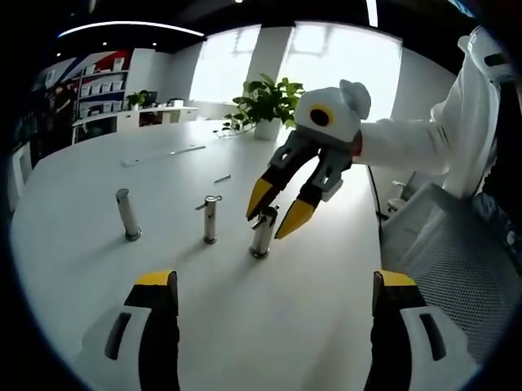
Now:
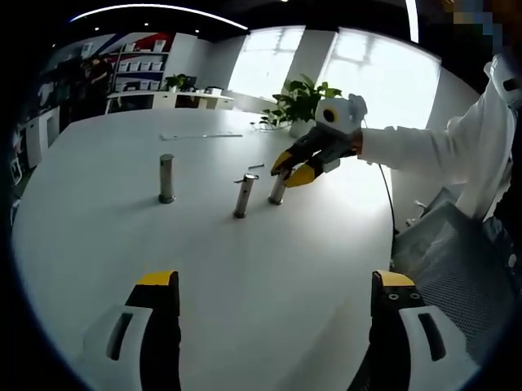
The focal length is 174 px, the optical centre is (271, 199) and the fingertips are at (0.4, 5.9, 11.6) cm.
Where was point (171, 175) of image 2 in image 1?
[131, 211]
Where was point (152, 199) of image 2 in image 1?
[119, 239]
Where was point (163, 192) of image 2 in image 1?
[127, 230]
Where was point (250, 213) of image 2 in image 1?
[220, 235]
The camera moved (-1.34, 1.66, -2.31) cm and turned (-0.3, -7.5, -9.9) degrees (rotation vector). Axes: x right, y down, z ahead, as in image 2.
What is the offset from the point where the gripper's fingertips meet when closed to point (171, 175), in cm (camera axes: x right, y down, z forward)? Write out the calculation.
Match in image 1: (131, 211)
Lens distortion: large, but it has little effect on this depth
With the camera's turn undone = (131, 211) rotated by (0.3, 7.5, 9.9) degrees = (165, 189)
Shift in y = 189 − 175 = 14 px
Pixels from centre = 189 − 199 = -10 px
Depth = (focal length × move down − pixels from centre × move ahead) ÷ shift = (174 × 1.66 − (-10) × (-2.31)) ÷ 14 = (288.84 − 23.1) ÷ 14 = 265.74 ÷ 14 = 19.0 cm
Right of the camera ≈ -12.6 cm
Down from the camera ≈ -3.0 cm
Offset = (right, down, depth) − fingertips = (-12.6, -3.0, 19.0) − (0.4, 5.9, 11.6) = (-13.0, -8.9, 7.4) cm
Between the fingers? no
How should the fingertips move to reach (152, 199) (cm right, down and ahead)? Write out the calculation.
Match in image 1: (119, 239)
Lens distortion: too large to triangulate
Depth by eye ≈ 20.4 cm
Right of the camera ≈ -16.9 cm
Down from the camera ≈ 0.1 cm
Offset = (right, down, depth) − fingertips = (-16.9, 0.1, 20.4) − (0.4, 5.9, 11.6) = (-17.3, -5.8, 8.8) cm
Between the fingers? no
